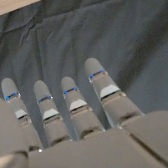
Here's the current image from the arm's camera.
is the point at (138,80) further away than 300 mm from cam
Answer yes or no.
yes
What's the range from the camera to the point at (36,70) in millimeters? Leave out the unit.
589
Please report the distance between the lens and the point at (12,17). Report lengths in millimeters. Leave out the unit.
583
Depth estimate for the point at (86,10), please. Report lengths in millimeters. Leave out the unit.
606
Say the depth of the point at (3,70). Report lengths in millimeters. Leave out the unit.
580
Which is farther from the spot the photo was taken from, the point at (78,122) or the point at (153,8)?
point at (153,8)
Please estimate how far the point at (138,80) lies from the point at (86,10). Report lengths in millimeters. Leave out the unit.
246
